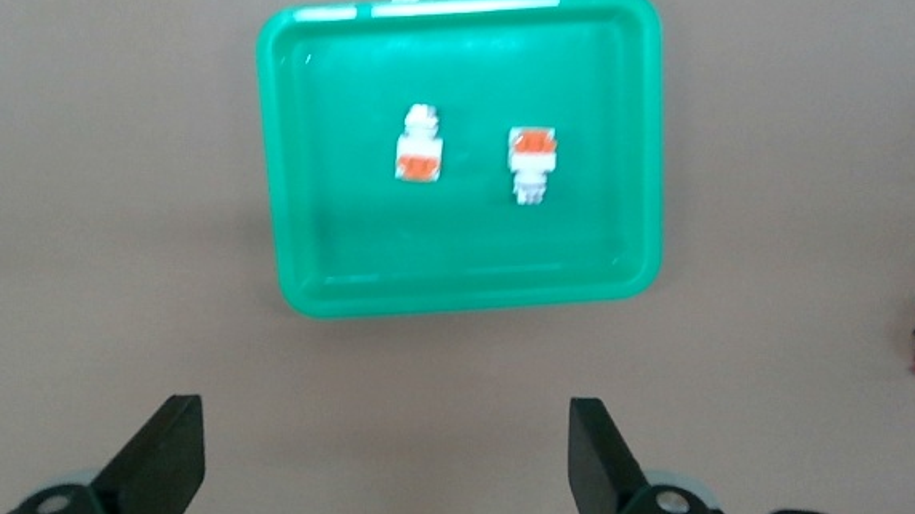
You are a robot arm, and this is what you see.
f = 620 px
required lateral move for the green tray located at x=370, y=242:
Left
fingertips to the green tray along approach axis:
39.1 cm
